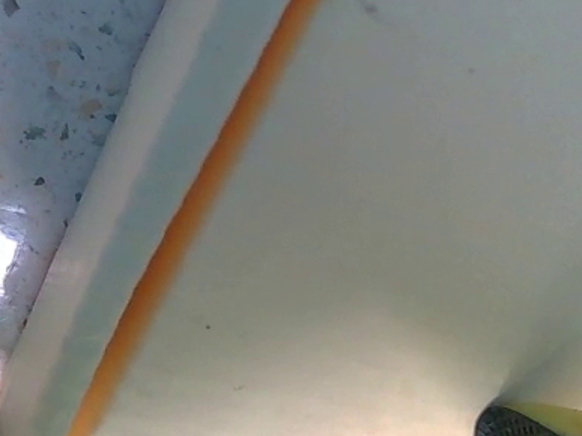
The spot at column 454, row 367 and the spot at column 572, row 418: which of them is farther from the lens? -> spot at column 454, row 367
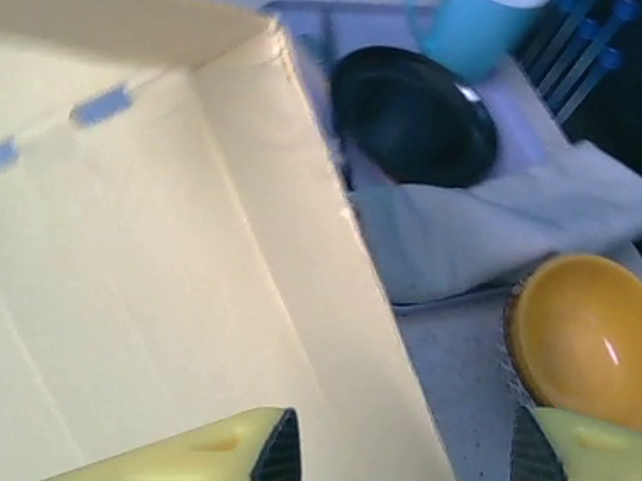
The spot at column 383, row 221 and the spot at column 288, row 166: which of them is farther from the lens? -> spot at column 383, row 221
